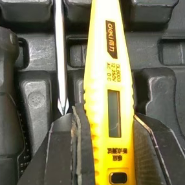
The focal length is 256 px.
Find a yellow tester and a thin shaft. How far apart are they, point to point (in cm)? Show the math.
Yellow tester: pixel (105, 53), depth ≈ 9.6 cm
Thin shaft: pixel (56, 33), depth ≈ 11.2 cm
Difference in the image plane ≈ 2.4 cm
Depth difference = 11.2 − 9.6 = 1.6 cm
Distance = √(difference in the image plane² + depth difference²) = √(2.4² + 1.6²) = 2.9 cm
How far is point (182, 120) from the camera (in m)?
0.12
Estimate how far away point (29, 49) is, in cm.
11.7
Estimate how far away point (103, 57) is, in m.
0.10
